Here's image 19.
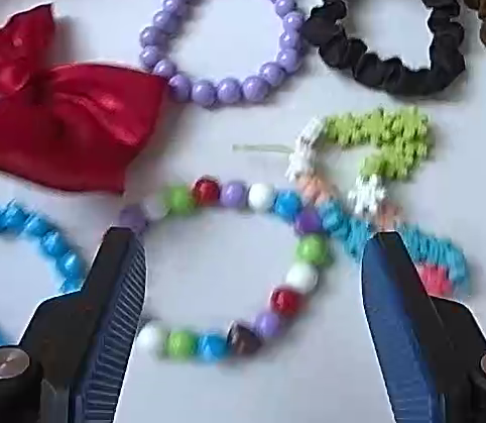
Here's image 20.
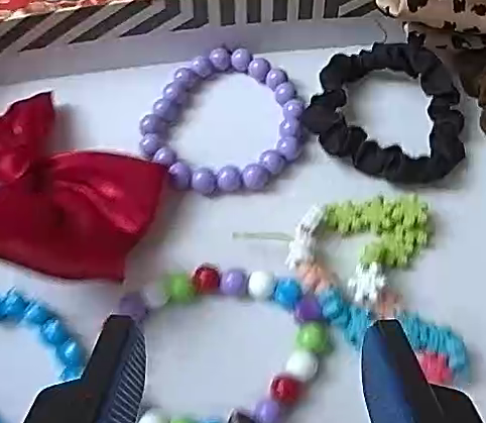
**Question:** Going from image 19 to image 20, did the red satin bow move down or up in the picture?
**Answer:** Down

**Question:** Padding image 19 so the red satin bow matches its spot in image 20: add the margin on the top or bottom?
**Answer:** Top

